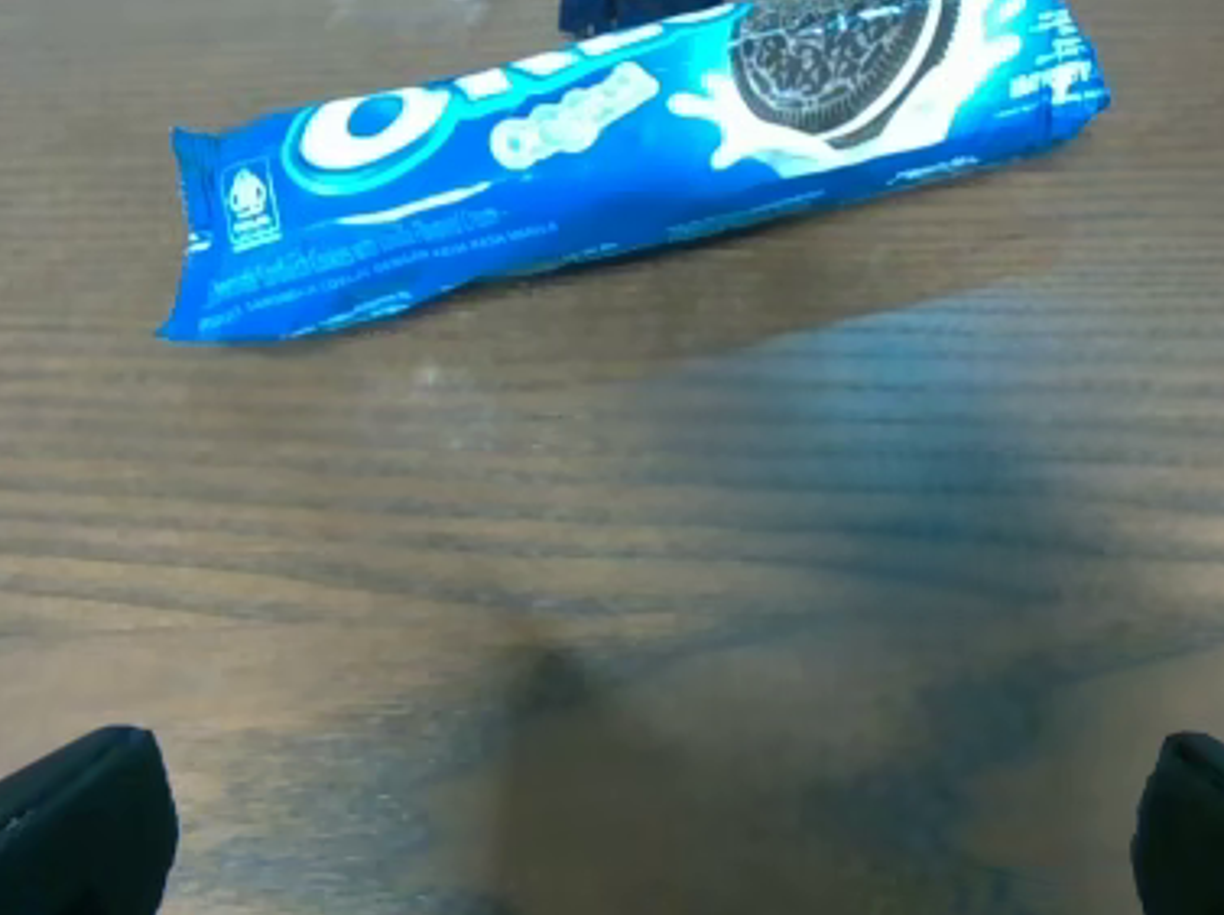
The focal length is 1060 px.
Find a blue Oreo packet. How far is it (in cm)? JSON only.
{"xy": [741, 115], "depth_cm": 19.3}
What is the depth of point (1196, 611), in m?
0.181
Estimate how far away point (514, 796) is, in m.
0.175
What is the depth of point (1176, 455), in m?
0.195
